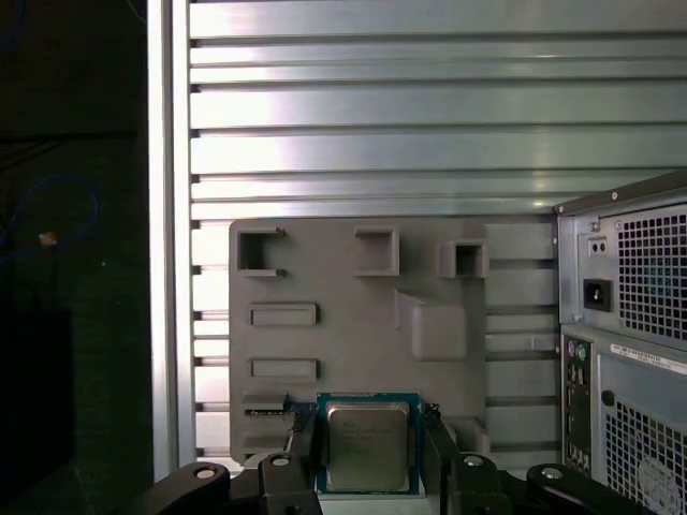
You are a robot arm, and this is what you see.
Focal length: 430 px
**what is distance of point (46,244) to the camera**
Around 122.1 cm

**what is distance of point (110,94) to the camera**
Around 122.4 cm

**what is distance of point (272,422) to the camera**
Around 36.0 cm

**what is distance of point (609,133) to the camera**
Around 36.8 cm

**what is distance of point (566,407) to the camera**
Around 35.1 cm

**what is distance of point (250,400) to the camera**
Around 34.4 cm

